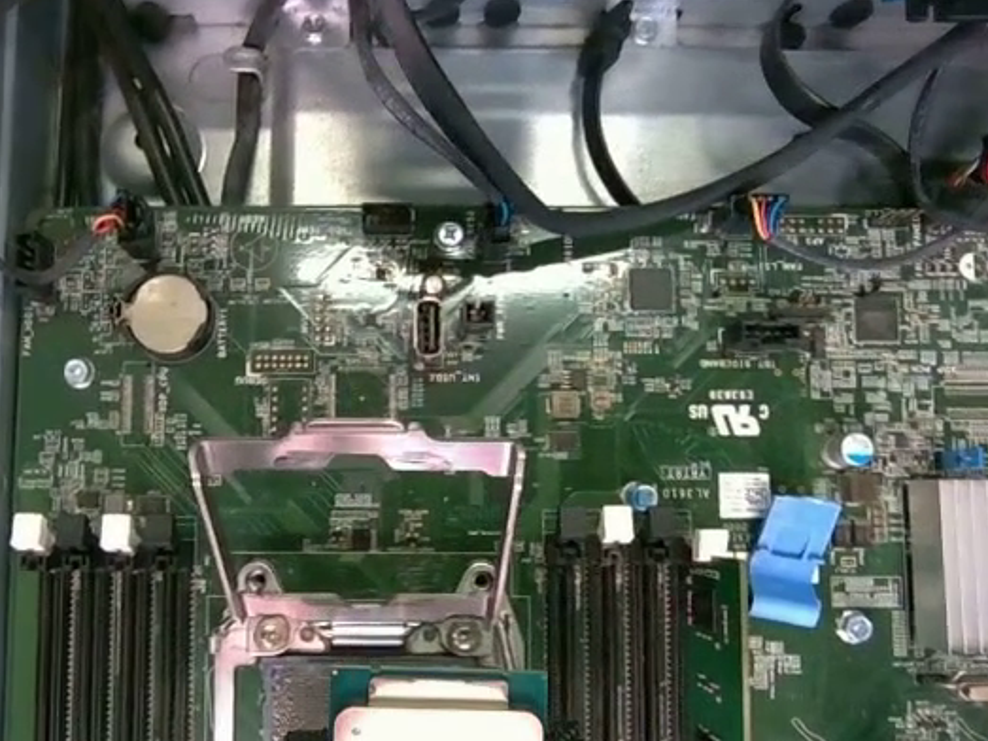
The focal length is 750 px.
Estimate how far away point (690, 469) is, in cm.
18.8
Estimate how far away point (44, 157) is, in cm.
20.6
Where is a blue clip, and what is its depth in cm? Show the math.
Position in the image: (798, 530)
Opposite edges: (778, 620), (802, 498)
Size in the image = sqrt((802 - 778)**2 + (620 - 498)**2) = 124 px
True size ~ 3.0 cm
Depth = focal length * true size / size in the image = 750 * 3.0 / 124 = 18.1 cm
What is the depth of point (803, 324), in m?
0.190
